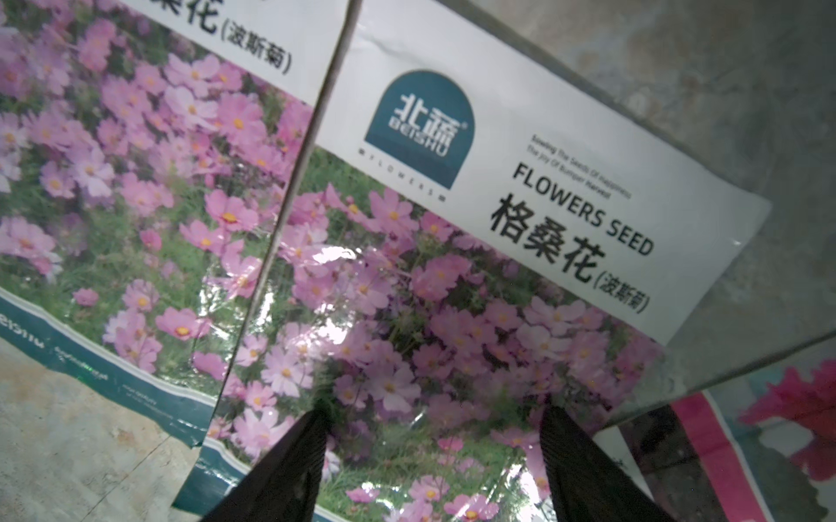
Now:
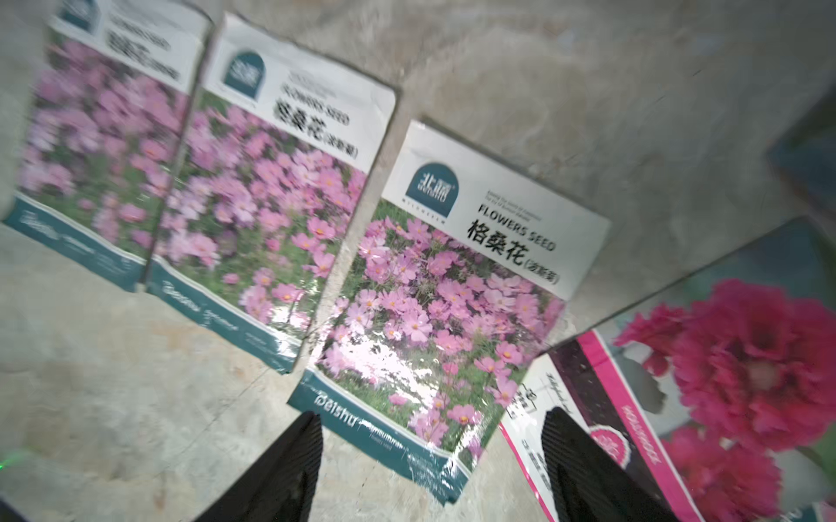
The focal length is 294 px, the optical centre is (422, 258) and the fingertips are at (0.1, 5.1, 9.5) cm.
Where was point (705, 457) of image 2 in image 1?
out of view
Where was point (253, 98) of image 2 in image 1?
out of view
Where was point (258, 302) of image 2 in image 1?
[135, 338]
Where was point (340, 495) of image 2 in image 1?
out of view
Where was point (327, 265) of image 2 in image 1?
[249, 277]
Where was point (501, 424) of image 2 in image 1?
out of view
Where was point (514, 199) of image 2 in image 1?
[582, 152]
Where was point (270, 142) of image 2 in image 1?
[120, 39]
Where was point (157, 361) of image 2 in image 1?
[4, 416]
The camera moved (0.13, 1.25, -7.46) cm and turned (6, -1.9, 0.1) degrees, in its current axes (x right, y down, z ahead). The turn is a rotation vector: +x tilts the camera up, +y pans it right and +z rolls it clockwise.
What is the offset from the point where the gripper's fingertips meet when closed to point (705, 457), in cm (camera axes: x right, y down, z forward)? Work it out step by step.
Match in image 1: out of view, so can't triangulate
Estimated depth ≈ 14.9 cm
Right of the camera ≈ 14.3 cm
Down from the camera ≈ 9.5 cm
Offset = (right, down, depth) - fingertips = (14.3, 9.5, 14.9) - (0.1, 5.1, 9.5) = (14.2, 4.4, 5.4) cm
Between the fingers? no
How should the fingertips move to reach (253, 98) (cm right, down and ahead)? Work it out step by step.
Match in image 1: out of view, so can't triangulate
Estimated depth ≈ 17.0 cm
Right of the camera ≈ -9.8 cm
Down from the camera ≈ -8.7 cm
Offset = (right, down, depth) - fingertips = (-9.8, -8.7, 17.0) - (0.1, 5.1, 9.5) = (-9.9, -13.8, 7.5) cm
Between the fingers? no
